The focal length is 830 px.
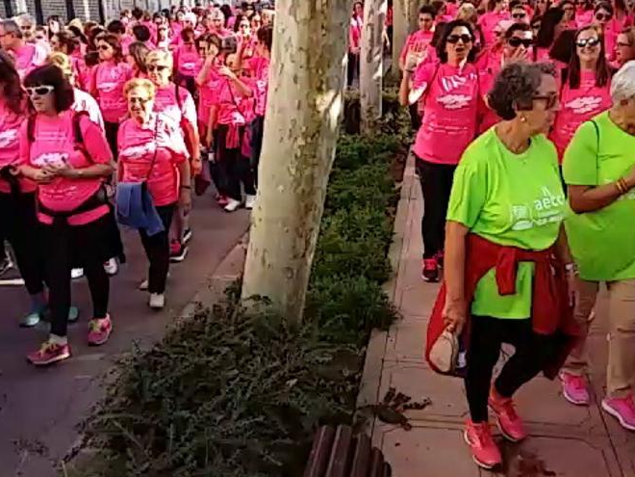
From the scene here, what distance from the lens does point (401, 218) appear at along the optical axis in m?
7.89

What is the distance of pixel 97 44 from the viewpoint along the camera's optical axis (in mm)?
9480

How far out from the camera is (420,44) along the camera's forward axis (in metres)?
7.57

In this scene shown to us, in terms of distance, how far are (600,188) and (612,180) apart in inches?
2.4

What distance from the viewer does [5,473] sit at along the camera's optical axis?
4159 mm

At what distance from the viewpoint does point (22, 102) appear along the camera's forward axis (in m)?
5.63

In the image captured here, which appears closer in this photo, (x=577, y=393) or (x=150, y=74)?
(x=577, y=393)

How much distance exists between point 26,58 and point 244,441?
252 inches

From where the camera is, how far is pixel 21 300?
6388 millimetres

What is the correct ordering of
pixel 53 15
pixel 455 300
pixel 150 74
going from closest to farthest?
pixel 455 300, pixel 150 74, pixel 53 15

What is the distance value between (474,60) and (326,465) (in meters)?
3.99

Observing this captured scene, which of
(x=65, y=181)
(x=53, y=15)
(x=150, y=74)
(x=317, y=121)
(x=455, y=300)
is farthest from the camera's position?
(x=53, y=15)

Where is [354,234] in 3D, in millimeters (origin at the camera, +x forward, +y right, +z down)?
(6983, 312, -32)

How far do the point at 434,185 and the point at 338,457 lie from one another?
3082 millimetres

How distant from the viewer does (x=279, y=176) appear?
4116mm

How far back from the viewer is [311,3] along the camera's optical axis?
3.81 m

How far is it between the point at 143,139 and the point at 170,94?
1.87ft

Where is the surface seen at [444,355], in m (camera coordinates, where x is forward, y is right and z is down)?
(3.40, 0.52, 0.48)

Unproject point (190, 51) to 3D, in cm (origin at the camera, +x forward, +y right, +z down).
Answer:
(1221, -188, -275)

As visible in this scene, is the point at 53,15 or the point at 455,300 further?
the point at 53,15

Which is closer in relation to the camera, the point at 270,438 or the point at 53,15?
the point at 270,438

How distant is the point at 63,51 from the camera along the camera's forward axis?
10256 mm

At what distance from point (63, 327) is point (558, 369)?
310 cm
